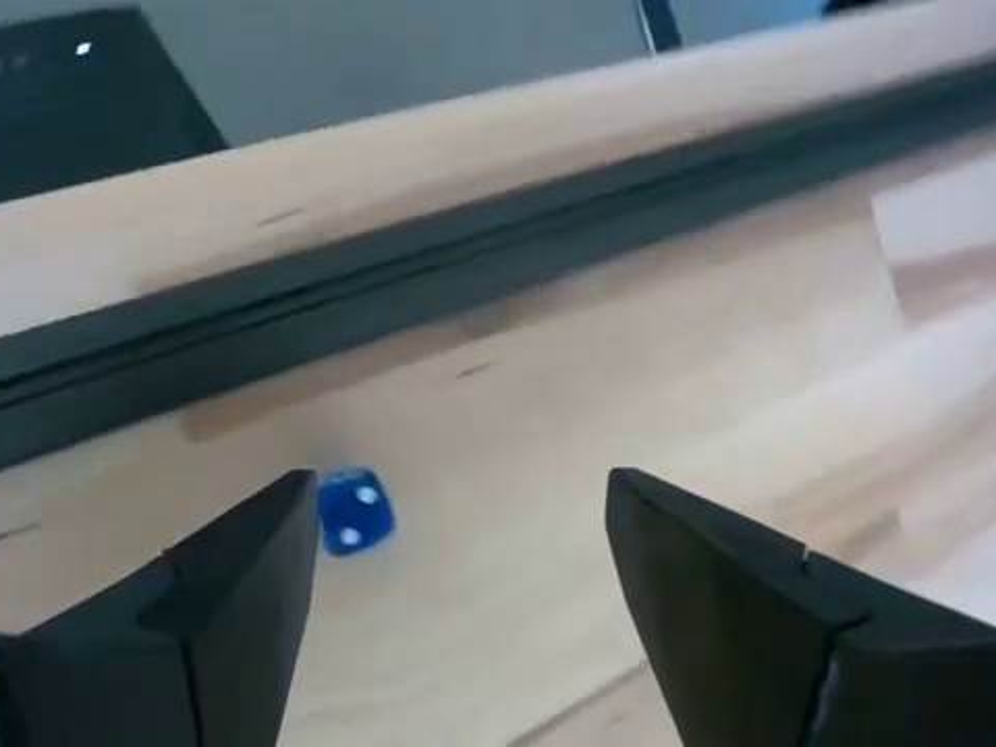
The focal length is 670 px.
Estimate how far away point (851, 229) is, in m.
0.187
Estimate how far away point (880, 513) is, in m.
0.188
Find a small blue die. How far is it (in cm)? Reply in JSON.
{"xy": [357, 521], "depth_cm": 13.1}
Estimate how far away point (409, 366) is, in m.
0.141
